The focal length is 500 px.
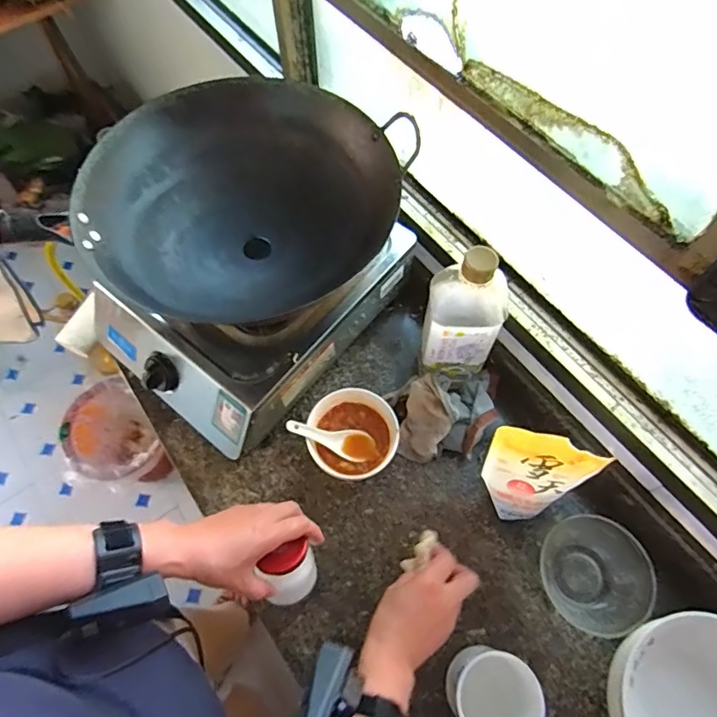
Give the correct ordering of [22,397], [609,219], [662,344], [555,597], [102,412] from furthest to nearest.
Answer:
[22,397] → [102,412] → [555,597] → [662,344] → [609,219]

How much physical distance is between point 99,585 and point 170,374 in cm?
28.0

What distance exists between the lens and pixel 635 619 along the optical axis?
0.543 metres

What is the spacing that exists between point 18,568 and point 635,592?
1.985 feet

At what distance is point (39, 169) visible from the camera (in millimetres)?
1554

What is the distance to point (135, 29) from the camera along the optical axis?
4.226 feet

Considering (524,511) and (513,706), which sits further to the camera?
(524,511)

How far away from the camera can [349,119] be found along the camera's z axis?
608 millimetres

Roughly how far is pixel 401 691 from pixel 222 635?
0.633 metres

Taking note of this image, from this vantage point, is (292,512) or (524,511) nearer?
(292,512)

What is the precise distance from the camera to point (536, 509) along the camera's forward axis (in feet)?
1.934

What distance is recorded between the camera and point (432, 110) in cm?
60.5

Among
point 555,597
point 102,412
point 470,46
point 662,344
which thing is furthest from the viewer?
point 102,412

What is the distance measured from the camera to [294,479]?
0.657 meters

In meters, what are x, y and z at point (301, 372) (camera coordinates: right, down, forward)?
(-0.070, 0.017, 0.623)

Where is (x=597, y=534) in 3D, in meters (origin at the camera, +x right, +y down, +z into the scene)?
(0.285, 0.211, 0.599)

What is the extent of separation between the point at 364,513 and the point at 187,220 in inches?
17.16

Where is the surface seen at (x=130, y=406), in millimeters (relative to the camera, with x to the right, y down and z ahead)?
(-602, 126, 1324)

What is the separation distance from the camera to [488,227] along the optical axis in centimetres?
65.8

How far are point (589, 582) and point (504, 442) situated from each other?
23.7 cm

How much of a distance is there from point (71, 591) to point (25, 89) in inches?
80.53

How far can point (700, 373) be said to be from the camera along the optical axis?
0.502 m

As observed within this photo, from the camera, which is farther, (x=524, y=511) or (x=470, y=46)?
(x=524, y=511)
